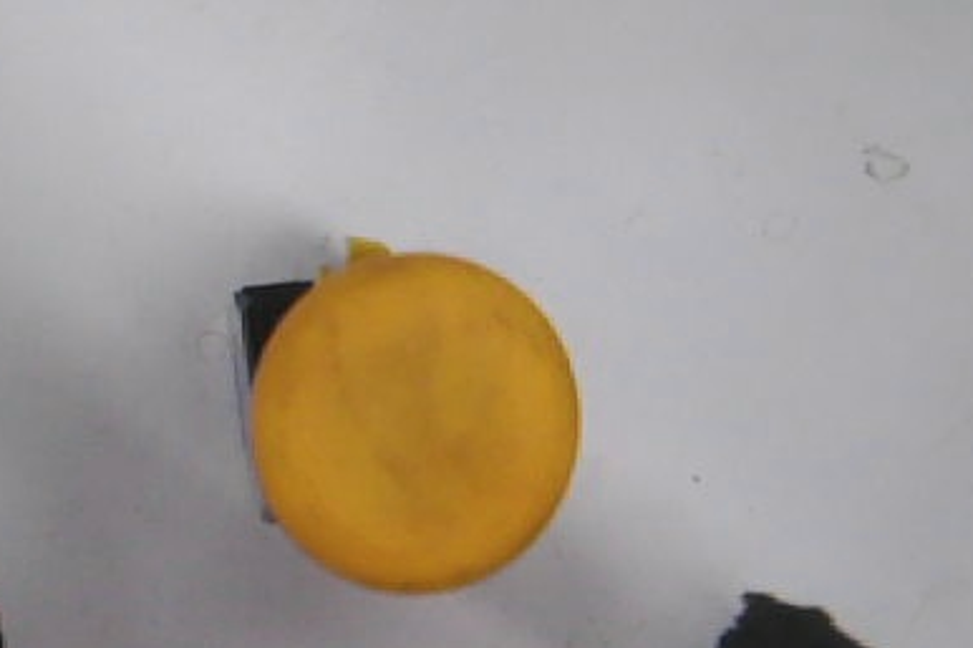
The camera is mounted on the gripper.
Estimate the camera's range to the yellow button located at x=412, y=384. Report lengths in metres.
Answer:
It's about 0.139 metres away.
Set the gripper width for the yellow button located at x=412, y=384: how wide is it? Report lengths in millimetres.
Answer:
roughly 38 millimetres
